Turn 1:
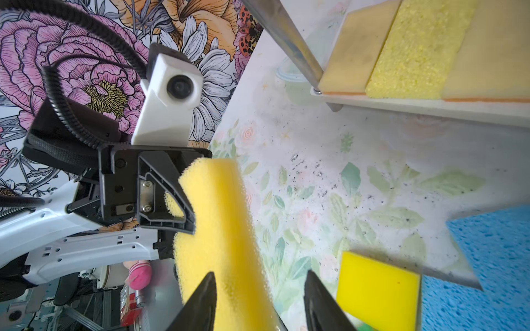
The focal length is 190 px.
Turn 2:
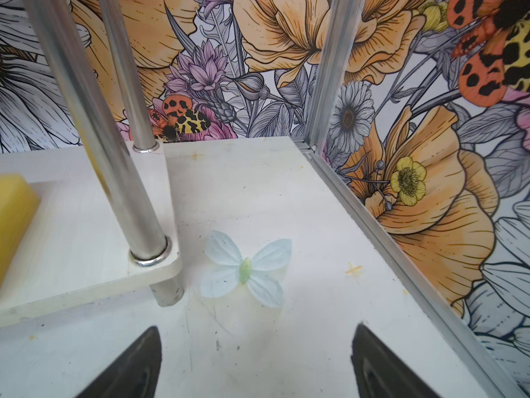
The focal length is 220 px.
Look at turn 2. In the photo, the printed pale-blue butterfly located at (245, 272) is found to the left of the gripper.
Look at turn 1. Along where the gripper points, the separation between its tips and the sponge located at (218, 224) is 2.4cm.
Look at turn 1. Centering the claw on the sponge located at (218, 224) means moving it 2.6cm to the left and 1.3cm up.
